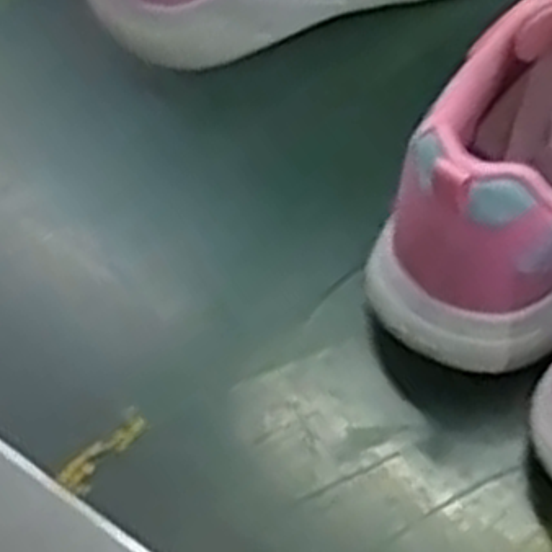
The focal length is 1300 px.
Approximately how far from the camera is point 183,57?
555 mm

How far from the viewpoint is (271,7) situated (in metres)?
0.550

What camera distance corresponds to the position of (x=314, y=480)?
0.447 meters

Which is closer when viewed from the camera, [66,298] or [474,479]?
[474,479]

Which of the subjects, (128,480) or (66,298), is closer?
(128,480)

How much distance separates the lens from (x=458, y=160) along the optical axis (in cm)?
40.1

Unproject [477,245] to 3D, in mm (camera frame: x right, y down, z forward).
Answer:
(66, -10, 420)

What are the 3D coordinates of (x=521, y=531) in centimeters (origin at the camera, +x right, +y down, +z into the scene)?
(8.2, 8.5, 43.3)

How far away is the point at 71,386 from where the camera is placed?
489mm

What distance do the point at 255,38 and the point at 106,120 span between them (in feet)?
0.241

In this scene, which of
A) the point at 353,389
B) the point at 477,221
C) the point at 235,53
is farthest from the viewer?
the point at 235,53

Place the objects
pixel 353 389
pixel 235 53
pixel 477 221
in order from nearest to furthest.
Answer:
pixel 477 221 < pixel 353 389 < pixel 235 53

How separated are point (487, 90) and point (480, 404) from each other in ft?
0.366

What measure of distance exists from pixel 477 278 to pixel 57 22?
0.805ft

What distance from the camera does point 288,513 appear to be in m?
0.441

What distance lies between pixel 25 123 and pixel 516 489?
258 mm

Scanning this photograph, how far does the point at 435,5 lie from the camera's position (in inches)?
22.61

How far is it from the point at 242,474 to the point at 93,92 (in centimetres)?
19.1

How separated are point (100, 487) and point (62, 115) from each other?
0.176 metres

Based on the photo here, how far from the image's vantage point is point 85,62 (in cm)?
55.8

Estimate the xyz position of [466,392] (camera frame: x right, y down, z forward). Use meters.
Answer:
(0.068, 0.042, 0.465)

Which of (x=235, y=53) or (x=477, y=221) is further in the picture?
(x=235, y=53)

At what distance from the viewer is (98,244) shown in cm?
52.7
